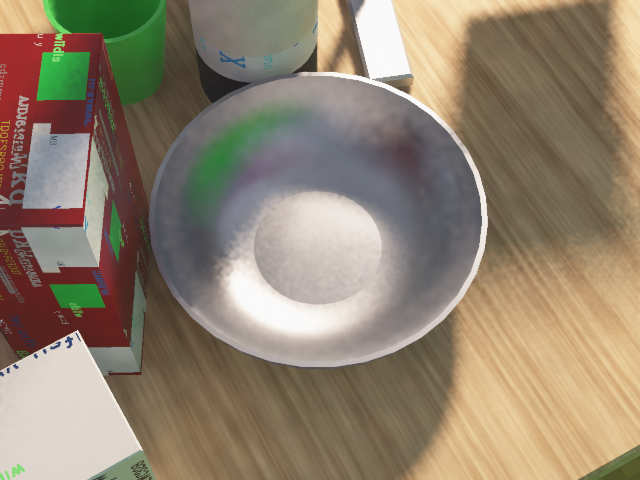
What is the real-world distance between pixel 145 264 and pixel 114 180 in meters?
0.106

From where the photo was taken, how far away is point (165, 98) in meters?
0.675

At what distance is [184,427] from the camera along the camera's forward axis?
0.574 metres

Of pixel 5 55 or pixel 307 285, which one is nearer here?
pixel 5 55

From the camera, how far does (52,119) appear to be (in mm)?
458

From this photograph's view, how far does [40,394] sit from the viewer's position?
0.414 m

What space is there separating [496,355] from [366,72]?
200 millimetres

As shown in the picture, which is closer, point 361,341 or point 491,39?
point 361,341

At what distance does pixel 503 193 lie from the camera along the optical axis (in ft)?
2.115

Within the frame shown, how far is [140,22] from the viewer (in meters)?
0.674

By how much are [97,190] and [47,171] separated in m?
0.027

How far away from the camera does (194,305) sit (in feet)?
1.872

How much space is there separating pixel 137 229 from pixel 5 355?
105 millimetres

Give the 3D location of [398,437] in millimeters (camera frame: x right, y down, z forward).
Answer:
(42, 107, 573)

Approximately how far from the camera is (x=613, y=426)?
577 mm

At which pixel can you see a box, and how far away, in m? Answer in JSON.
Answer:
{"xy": [69, 203], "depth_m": 0.439}

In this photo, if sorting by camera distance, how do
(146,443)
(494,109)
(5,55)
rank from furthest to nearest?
(494,109) > (146,443) > (5,55)

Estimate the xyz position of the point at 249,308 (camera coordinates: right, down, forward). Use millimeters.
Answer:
(-40, 39, 598)
